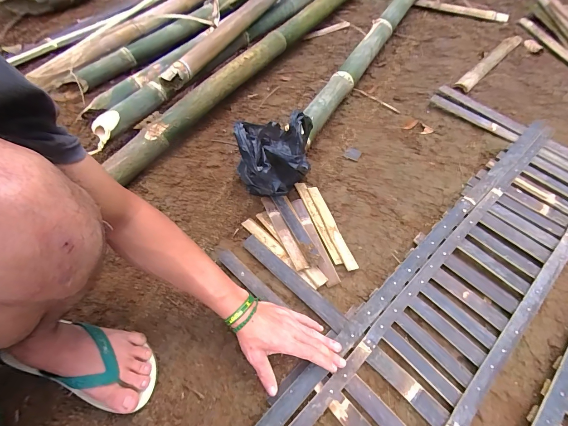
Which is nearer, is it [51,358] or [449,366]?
[51,358]

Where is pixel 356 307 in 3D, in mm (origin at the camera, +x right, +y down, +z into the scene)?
(131, 173, 536)

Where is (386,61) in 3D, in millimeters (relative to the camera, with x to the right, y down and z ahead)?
(341, -501, 975)

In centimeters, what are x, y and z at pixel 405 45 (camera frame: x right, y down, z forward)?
(42.4, -58.5, 102.8)

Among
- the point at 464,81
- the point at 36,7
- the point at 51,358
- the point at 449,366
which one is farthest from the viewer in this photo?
the point at 36,7

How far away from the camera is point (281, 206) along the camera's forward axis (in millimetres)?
648

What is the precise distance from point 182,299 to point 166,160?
0.37m

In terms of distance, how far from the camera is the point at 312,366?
18.28 inches

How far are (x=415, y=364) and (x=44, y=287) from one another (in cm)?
51.3

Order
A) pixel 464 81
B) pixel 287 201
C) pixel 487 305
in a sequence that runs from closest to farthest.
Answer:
pixel 487 305 < pixel 287 201 < pixel 464 81

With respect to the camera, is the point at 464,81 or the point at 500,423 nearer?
the point at 500,423

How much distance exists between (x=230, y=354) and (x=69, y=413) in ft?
0.85

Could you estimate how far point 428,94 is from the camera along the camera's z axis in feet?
2.81

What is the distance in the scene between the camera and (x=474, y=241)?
0.59 metres

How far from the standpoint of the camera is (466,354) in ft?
1.60

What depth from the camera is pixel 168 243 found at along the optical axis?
41.4cm

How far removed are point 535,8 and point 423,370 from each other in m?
1.31

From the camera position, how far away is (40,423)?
45.6 centimetres

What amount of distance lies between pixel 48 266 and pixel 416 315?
0.53 m

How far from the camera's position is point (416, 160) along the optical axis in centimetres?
73.3

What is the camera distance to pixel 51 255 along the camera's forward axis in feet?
0.61

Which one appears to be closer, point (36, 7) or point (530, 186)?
point (530, 186)

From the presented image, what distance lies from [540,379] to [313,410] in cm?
38.3
